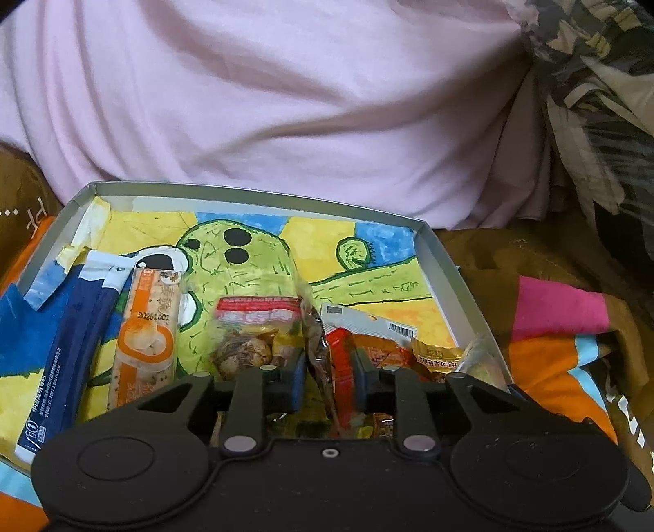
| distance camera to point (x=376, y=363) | 180 mm. |
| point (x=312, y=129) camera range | 266 mm. |
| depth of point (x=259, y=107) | 240 mm. |
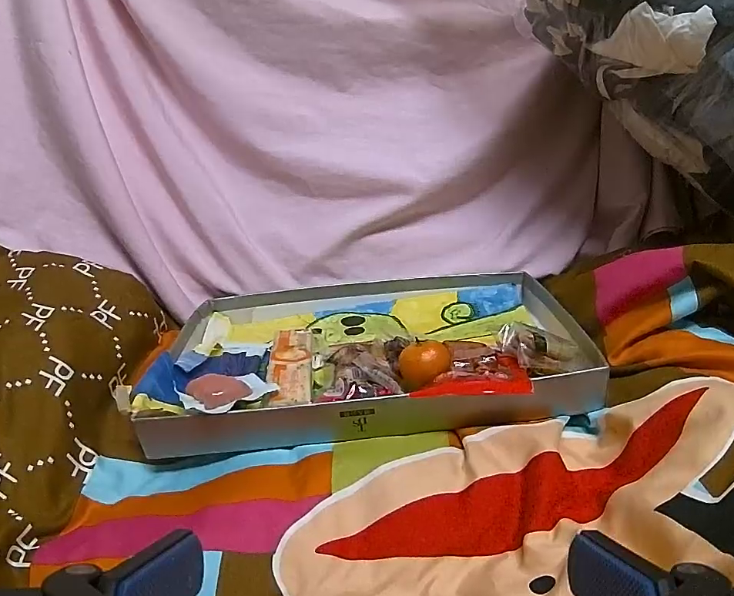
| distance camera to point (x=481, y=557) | 313 mm. |
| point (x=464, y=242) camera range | 643 mm. |
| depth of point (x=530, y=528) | 308 mm. |
